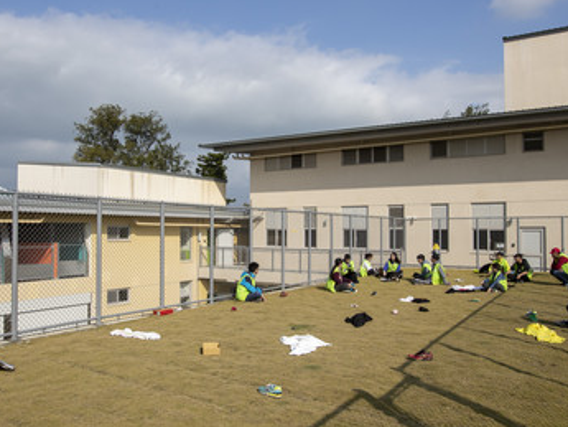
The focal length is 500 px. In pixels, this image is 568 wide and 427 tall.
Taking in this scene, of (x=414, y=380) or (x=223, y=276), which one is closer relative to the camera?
(x=414, y=380)

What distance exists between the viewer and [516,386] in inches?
232

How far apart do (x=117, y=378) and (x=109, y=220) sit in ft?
56.9

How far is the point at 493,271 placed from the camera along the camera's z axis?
1570 centimetres

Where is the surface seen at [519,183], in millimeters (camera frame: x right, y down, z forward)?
(10719, -1341, 23577)

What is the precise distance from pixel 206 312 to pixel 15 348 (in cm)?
439

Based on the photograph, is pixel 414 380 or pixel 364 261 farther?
pixel 364 261

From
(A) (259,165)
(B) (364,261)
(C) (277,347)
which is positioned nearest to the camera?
(C) (277,347)

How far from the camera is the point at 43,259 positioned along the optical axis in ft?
56.6

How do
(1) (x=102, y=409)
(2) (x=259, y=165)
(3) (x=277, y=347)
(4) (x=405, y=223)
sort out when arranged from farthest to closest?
(2) (x=259, y=165) → (4) (x=405, y=223) → (3) (x=277, y=347) → (1) (x=102, y=409)

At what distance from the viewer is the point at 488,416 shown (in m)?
4.89

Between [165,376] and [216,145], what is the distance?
83.5ft

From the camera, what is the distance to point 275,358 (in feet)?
23.3

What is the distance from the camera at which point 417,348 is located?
7.78 m

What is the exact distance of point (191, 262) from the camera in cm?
2617

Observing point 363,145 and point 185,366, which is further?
point 363,145

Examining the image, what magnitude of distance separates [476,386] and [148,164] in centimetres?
4604

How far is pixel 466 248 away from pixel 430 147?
537 centimetres

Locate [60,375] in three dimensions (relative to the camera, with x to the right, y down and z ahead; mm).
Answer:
(-2791, 2010, 5996)

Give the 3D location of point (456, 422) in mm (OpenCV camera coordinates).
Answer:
(1590, 1940, 4702)

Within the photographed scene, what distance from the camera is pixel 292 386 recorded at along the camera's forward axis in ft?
18.9

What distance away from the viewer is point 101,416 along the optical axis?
4663 mm

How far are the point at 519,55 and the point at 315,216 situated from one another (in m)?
14.0
